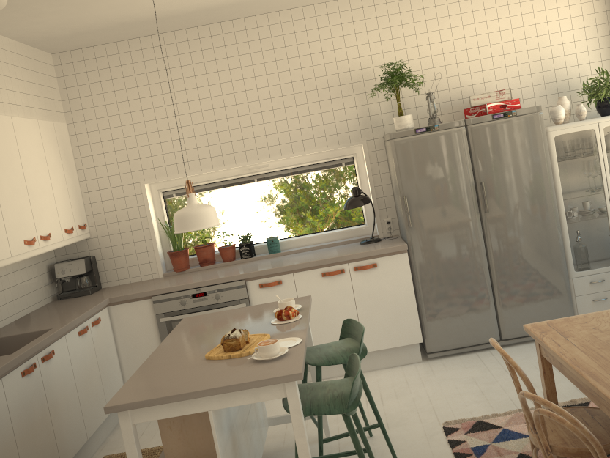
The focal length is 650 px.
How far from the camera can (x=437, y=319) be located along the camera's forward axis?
491cm

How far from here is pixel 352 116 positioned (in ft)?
17.3

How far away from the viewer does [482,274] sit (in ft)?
16.0

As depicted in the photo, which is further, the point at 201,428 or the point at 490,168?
the point at 490,168

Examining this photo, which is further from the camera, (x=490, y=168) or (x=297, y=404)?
(x=490, y=168)

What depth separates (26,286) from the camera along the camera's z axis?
16.2 feet

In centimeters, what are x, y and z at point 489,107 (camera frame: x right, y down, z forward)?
(138, -91, 478)

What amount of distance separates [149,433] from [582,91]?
4.24 m

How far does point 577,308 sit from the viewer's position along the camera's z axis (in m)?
4.93

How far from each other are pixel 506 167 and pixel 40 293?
370 centimetres

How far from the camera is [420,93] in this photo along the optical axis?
17.2ft

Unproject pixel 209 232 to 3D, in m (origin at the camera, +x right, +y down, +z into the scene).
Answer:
(-0.82, 0.03, 5.61)

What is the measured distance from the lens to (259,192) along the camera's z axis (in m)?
5.56

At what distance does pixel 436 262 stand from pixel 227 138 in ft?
6.45

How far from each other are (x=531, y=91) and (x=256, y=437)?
3.50 m

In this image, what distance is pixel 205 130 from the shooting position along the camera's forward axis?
5339 mm

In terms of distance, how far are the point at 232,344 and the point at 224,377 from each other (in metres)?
0.30

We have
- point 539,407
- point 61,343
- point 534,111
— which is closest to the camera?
point 539,407

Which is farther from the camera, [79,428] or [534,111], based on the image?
[534,111]

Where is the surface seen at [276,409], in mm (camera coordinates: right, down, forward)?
(-199, 1263, 4603)

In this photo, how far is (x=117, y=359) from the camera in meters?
4.97

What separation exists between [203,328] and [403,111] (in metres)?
2.62

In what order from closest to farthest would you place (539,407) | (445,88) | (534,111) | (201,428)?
(539,407) < (201,428) < (534,111) < (445,88)
